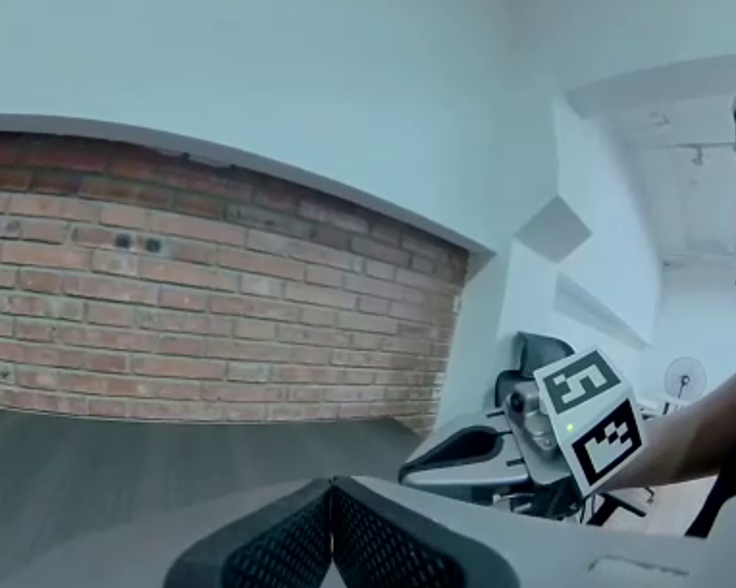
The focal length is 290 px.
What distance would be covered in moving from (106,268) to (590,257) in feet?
7.15

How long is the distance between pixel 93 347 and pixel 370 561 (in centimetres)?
74.4

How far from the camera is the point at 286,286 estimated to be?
0.75 m

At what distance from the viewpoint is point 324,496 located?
0.09 meters

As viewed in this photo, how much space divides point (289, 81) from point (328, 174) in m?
0.24

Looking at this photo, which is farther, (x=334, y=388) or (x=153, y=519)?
(x=334, y=388)

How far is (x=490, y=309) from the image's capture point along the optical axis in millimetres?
1010

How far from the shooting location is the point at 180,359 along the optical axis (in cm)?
60.2

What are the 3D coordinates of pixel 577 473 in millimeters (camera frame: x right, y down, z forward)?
(146, 116, 156)

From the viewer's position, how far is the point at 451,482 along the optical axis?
197 millimetres

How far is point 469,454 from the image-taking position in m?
0.24

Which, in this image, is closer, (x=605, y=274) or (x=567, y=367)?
(x=567, y=367)

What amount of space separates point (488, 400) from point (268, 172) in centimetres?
98.7

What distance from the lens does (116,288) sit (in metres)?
0.52

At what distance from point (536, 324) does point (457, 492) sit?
1084 mm

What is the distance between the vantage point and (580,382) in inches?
7.44

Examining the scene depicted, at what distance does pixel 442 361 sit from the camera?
3.578ft

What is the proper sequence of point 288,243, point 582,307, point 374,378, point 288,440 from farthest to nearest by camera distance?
point 582,307 → point 374,378 → point 288,243 → point 288,440

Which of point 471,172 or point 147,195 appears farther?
point 471,172

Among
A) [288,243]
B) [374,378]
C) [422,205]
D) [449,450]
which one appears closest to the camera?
[449,450]

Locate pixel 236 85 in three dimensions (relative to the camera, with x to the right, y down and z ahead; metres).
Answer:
(-0.269, -0.456, 0.525)

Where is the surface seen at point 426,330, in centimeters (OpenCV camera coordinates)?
(21.2, 13.0, 103.6)

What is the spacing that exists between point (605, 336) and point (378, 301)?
2.35 metres
